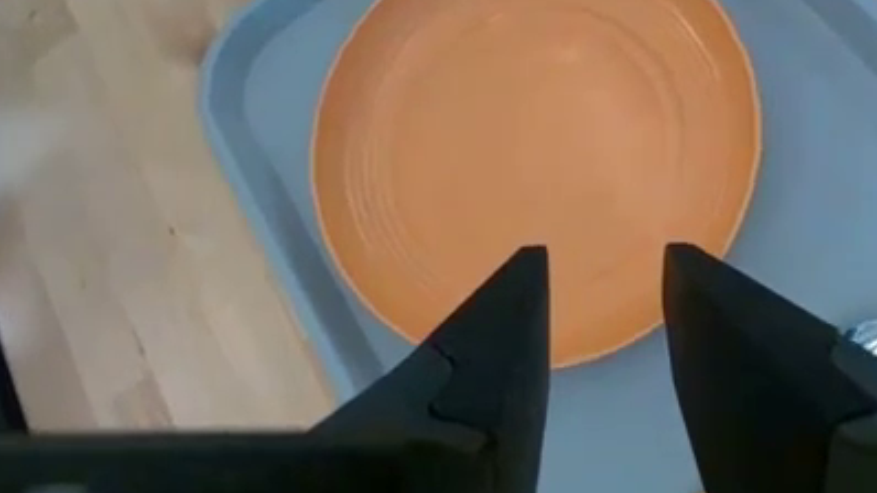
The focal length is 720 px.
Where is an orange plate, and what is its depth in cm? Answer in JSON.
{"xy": [538, 115], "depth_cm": 41.3}
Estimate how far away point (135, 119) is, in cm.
49.6
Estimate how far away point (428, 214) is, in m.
0.410
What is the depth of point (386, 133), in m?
0.425
